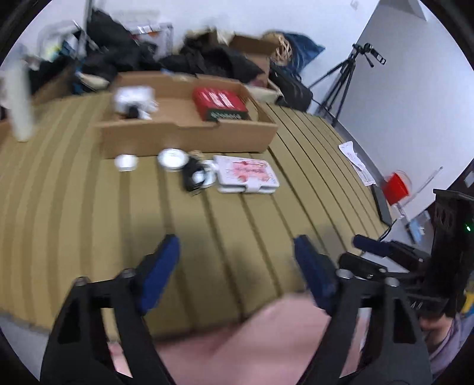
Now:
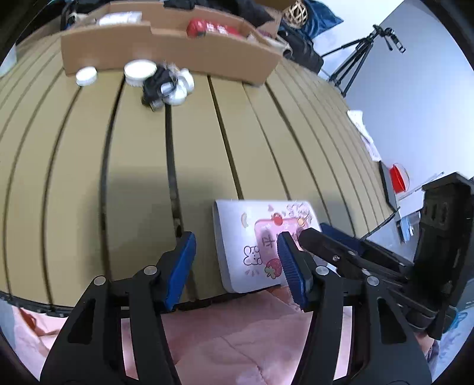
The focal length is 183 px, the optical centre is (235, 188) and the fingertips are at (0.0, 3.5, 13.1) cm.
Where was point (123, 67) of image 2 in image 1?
[156, 154]
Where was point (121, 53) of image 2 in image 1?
[153, 142]
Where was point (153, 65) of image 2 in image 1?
[183, 155]
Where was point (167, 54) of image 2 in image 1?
[190, 141]
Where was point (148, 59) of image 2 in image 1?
[177, 147]
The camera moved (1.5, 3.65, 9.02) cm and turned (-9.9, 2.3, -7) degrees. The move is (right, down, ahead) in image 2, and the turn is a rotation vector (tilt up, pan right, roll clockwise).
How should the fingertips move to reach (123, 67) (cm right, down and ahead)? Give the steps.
Match in image 1: (156, 154)
Lens distortion: too large to triangulate
Estimated depth: about 15.9 cm
Right of the camera: about -14.2 cm
Down from the camera: about -15.3 cm
Offset = (right, down, depth) - fingertips = (-14.2, -15.3, 15.9) - (0.0, 3.5, 13.1) = (-14.2, -18.8, 2.8) cm
Between the fingers? no
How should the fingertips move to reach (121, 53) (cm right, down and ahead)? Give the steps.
Match in image 1: (153, 142)
Lens distortion: too large to triangulate
Estimated depth: about 14.0 cm
Right of the camera: about -13.6 cm
Down from the camera: about -16.1 cm
Offset = (right, down, depth) - fingertips = (-13.6, -16.1, 14.0) - (0.0, 3.5, 13.1) = (-13.6, -19.6, 0.9) cm
Between the fingers? no
